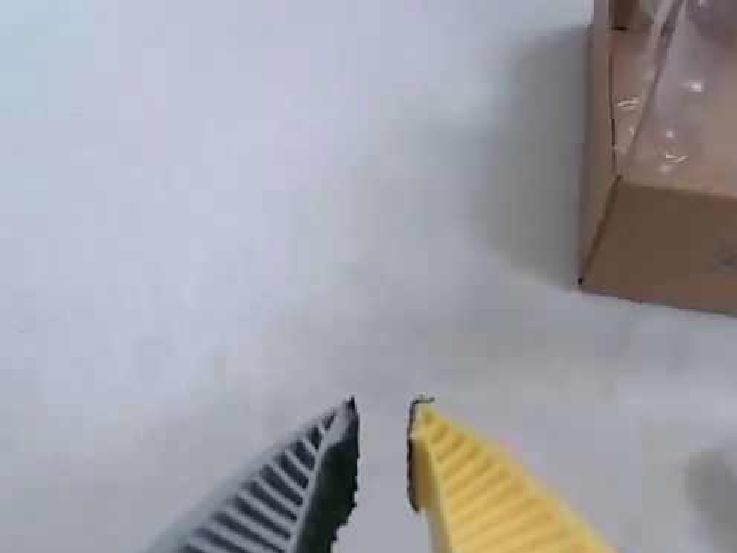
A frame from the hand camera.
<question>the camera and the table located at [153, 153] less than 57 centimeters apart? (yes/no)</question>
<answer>yes</answer>
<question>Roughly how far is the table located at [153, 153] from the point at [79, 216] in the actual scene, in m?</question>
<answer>around 0.04 meters</answer>
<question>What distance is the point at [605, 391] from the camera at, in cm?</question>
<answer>around 20 centimeters</answer>
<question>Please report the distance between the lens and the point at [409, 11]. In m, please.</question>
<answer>around 0.30 meters</answer>
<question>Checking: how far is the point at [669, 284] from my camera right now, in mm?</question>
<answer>around 205 millimeters</answer>
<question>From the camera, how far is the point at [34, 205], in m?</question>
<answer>around 0.24 meters</answer>
